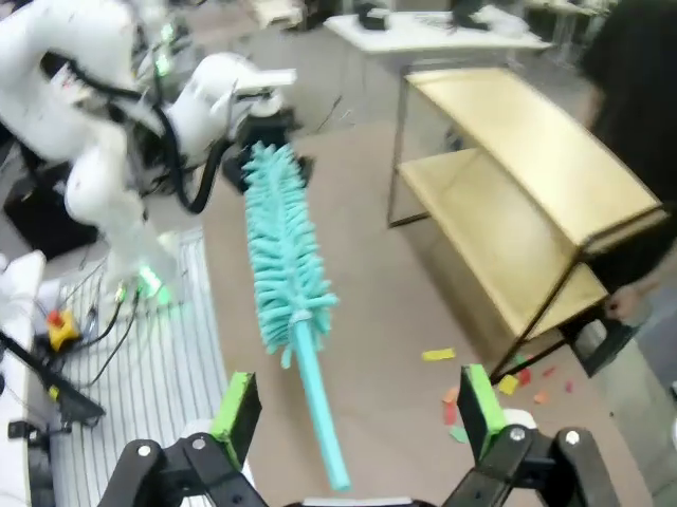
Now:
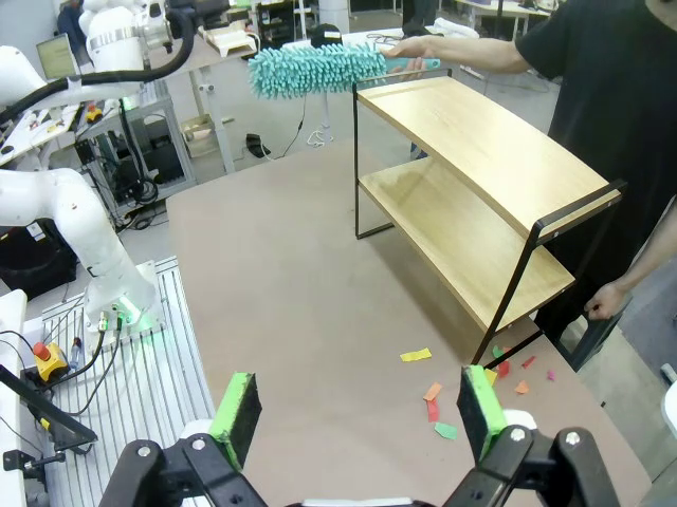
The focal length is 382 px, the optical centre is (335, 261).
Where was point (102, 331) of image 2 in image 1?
[118, 301]
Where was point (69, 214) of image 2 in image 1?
[89, 181]
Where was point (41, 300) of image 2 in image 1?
[61, 261]
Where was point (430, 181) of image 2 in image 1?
[470, 175]
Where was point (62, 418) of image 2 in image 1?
[71, 392]
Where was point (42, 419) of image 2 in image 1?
[51, 388]
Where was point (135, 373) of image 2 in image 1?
[150, 347]
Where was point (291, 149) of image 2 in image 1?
[325, 126]
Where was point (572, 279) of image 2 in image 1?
[605, 293]
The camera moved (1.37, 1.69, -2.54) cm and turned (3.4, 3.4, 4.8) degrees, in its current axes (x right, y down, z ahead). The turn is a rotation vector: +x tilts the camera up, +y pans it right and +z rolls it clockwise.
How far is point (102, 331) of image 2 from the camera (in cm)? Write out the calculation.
Same point in image 1: (118, 301)
Lens distortion: too large to triangulate
Depth: about 79.7 cm
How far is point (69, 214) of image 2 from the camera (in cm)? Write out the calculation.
Same point in image 1: (89, 181)
Lens distortion: too large to triangulate
Depth: about 59.5 cm
